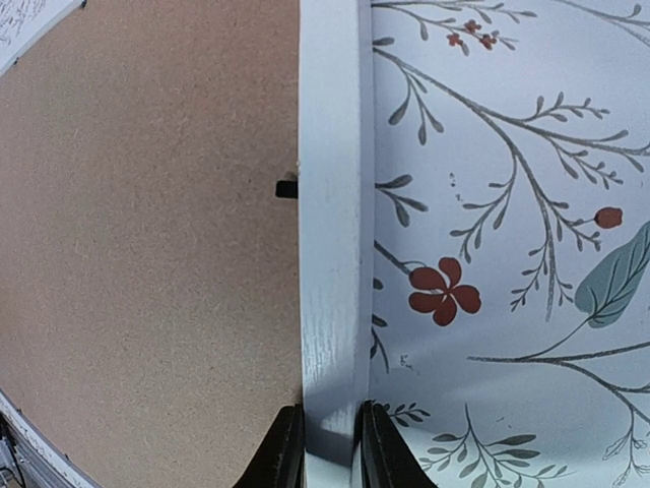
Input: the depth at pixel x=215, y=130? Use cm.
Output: 9.7 cm
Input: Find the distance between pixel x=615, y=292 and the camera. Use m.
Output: 0.069 m
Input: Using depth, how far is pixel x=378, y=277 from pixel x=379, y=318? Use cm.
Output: 1.2 cm
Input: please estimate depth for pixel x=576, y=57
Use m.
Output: 0.064 m
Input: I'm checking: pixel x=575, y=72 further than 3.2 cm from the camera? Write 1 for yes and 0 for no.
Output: 1
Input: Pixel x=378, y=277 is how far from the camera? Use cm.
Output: 9.2 cm
